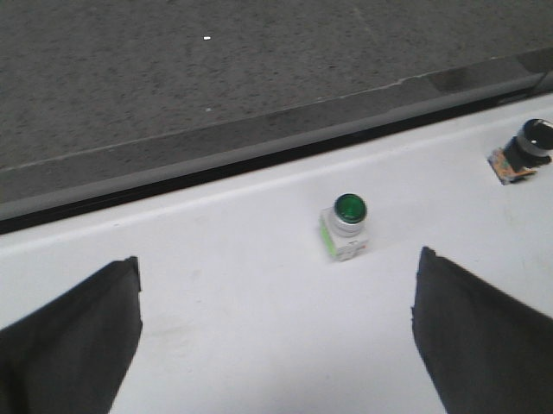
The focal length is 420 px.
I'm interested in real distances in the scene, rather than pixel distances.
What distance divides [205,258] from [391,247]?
0.167 meters

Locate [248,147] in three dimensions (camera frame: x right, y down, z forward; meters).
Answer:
(-0.026, -0.038, 0.383)

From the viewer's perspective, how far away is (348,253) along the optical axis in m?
0.359

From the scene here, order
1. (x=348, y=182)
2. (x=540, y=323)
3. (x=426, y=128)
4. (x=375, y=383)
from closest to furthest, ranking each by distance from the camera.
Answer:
(x=540, y=323) < (x=375, y=383) < (x=348, y=182) < (x=426, y=128)

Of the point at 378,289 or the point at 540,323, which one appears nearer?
the point at 540,323

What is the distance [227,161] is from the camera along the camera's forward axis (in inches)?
15.72

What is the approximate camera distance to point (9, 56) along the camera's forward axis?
0.339 m

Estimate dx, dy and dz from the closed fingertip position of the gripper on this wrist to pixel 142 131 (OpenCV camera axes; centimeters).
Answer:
(-9.9, -7.6, 19.8)

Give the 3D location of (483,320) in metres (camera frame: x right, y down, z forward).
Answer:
(0.040, 0.026, 0.084)

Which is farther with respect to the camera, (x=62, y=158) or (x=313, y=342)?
(x=313, y=342)

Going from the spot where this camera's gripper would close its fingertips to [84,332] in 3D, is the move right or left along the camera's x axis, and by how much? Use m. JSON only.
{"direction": "left", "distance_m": 0.038}

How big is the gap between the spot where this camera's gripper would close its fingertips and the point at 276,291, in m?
0.249

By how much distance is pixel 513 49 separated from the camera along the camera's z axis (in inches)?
15.17

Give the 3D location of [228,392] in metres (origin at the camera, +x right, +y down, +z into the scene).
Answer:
(-0.036, 0.151, 0.319)

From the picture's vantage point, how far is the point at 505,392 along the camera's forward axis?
0.076 meters

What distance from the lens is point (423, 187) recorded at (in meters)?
0.419

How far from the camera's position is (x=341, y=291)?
0.364m

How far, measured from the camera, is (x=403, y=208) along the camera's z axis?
406 mm

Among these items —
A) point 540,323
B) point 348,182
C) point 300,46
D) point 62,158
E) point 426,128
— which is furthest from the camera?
point 426,128

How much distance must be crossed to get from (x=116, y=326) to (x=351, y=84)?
293 millimetres

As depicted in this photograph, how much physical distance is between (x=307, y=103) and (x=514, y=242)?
23.8 cm

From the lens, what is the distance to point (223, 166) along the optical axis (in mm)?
412

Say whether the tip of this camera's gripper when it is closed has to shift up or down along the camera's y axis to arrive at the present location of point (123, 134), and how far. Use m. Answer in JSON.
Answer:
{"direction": "up", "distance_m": 0.073}

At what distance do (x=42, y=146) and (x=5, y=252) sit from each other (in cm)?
11.6

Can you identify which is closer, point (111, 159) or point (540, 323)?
point (540, 323)

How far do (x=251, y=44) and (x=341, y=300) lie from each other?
0.231 meters

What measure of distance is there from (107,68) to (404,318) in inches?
12.45
